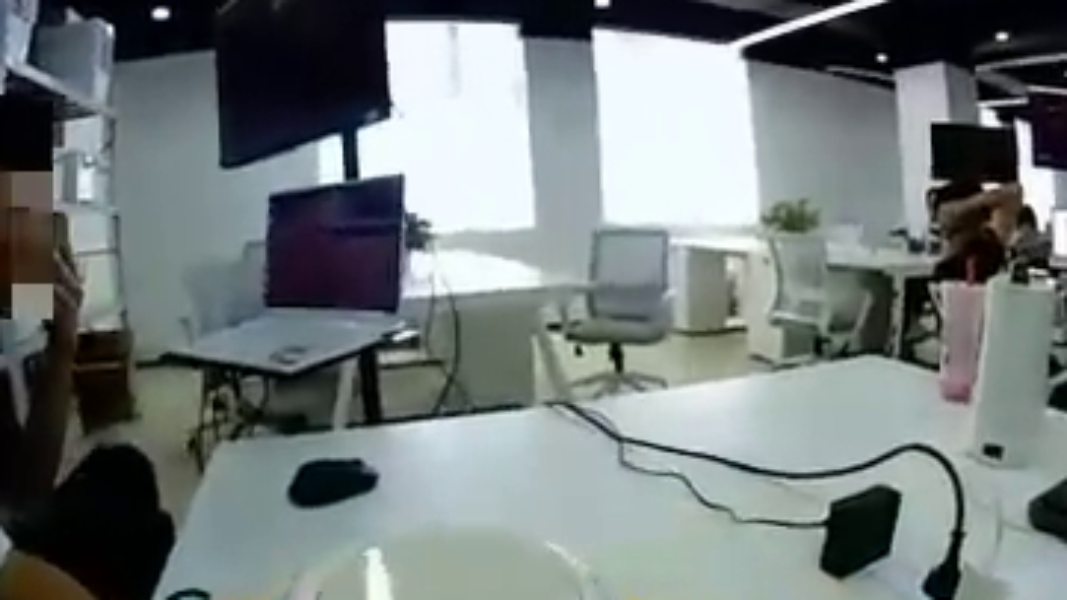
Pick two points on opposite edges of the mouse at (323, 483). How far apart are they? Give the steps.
Physical span ≈ 9.2 cm
Edge pixels: (291, 483), (376, 483)
Span in pixels = 376 - 291 = 85 px
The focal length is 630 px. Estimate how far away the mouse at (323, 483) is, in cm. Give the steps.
Depth = focal length × physical span / span in pixels = 630 × 9.2 / 85 = 68.2 cm
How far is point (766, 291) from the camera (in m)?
3.72
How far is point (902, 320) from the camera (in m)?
2.93
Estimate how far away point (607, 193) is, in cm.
499.3
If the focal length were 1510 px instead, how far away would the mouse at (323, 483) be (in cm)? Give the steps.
Depth = focal length × physical span / span in pixels = 1510 × 9.2 / 85 = 163.4 cm
